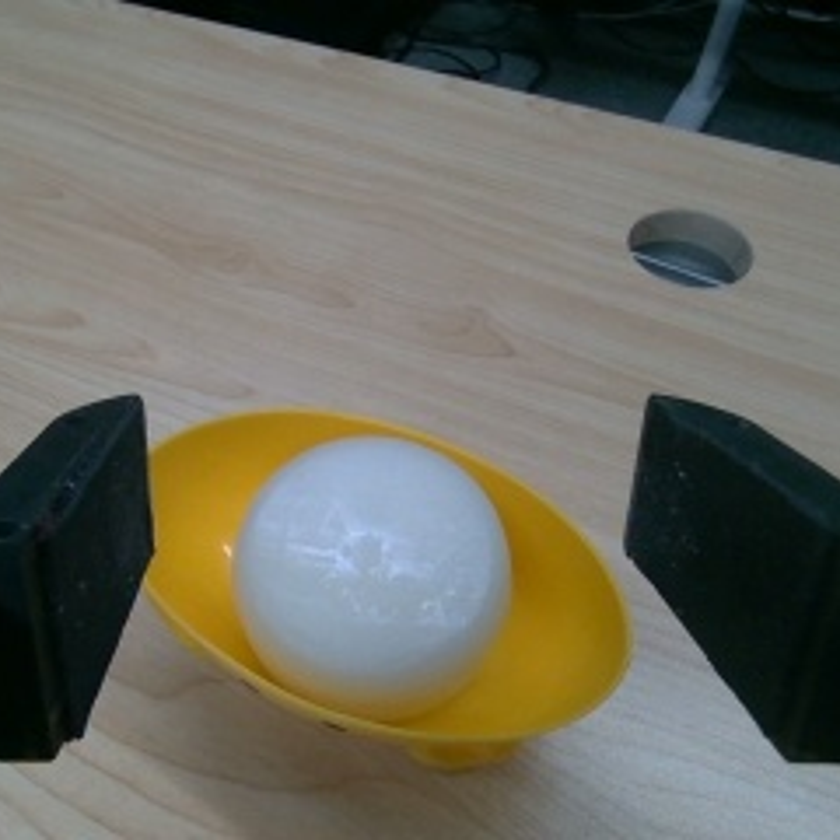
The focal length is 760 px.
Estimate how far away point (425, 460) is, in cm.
18.8
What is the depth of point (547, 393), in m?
0.28
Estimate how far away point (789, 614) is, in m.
0.07
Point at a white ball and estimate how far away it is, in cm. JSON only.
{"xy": [372, 551], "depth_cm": 17.1}
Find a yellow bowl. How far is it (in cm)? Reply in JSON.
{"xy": [554, 666], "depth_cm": 17.6}
